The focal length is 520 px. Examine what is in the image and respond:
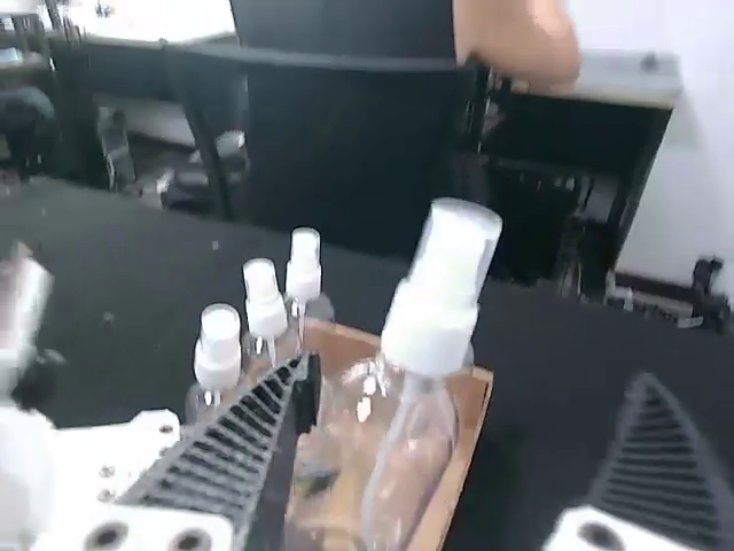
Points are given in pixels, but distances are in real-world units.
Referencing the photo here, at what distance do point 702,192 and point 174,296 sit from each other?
138.4 cm

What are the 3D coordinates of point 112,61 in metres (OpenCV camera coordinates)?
(-0.807, -0.680, 1.703)

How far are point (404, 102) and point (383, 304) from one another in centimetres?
34.0

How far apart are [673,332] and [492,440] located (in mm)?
199

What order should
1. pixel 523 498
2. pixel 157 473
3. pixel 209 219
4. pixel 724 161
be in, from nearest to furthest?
pixel 157 473, pixel 523 498, pixel 209 219, pixel 724 161

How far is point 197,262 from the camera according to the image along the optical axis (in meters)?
0.514

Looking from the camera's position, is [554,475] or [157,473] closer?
[157,473]

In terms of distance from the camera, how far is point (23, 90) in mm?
1606

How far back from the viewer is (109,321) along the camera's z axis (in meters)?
0.444

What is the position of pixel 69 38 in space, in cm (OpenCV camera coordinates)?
(-91.0, -72.4, 163.0)

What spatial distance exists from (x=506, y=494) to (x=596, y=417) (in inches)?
3.77

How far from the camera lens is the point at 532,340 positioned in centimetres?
42.9

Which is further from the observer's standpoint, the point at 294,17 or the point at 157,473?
the point at 294,17

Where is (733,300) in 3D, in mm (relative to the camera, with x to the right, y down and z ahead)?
(996, 80, 1394)

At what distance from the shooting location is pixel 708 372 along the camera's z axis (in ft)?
1.310

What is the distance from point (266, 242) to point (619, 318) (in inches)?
13.44

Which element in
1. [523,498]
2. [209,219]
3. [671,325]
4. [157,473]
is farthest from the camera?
[209,219]

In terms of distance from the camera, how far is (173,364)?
0.404 meters

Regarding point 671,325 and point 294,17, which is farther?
point 294,17

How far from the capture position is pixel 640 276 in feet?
5.152

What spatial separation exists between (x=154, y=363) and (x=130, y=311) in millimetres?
74

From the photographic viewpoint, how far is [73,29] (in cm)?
161.4

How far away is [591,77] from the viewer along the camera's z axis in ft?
4.357
